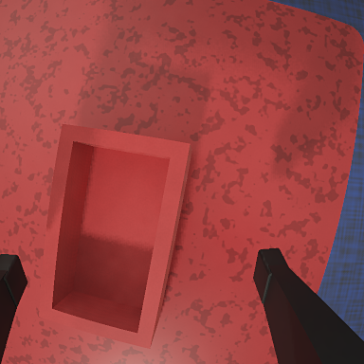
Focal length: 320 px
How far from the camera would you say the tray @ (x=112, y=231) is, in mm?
159 mm, roughly.
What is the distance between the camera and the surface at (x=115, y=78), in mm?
Maybe 160 mm.
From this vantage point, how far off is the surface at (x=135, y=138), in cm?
Depth: 13.0 cm.
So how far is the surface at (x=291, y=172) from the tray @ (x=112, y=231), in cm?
About 9.7 cm apart.
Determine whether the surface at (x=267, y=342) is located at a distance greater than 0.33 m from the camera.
Nope.
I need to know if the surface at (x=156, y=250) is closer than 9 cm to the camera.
Nope.
